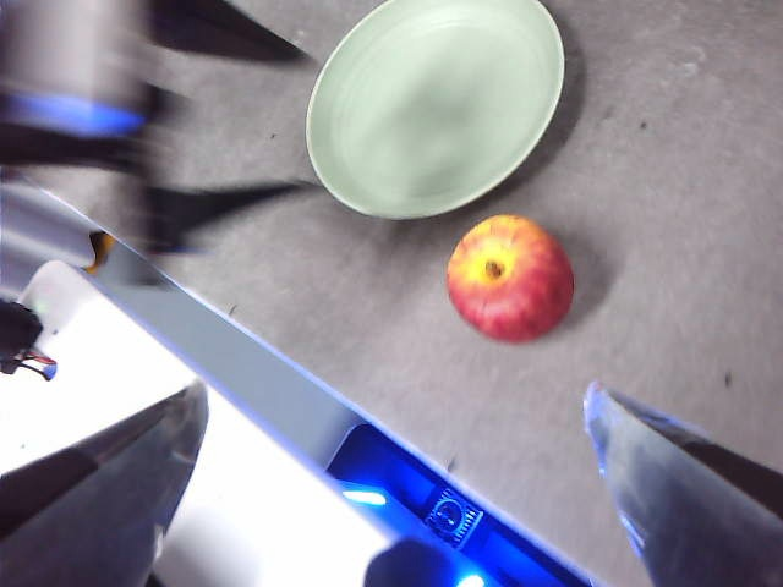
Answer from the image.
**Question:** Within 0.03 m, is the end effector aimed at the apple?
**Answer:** Nope.

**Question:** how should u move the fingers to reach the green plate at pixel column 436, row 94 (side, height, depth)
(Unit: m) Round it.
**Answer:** 0.03 to the right, 0.06 up, 0.34 forward

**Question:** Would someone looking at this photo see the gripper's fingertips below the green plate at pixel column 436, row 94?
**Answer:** Yep.

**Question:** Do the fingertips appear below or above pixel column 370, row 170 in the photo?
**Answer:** Below.

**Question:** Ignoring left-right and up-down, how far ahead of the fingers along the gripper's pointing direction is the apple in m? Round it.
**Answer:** 0.17

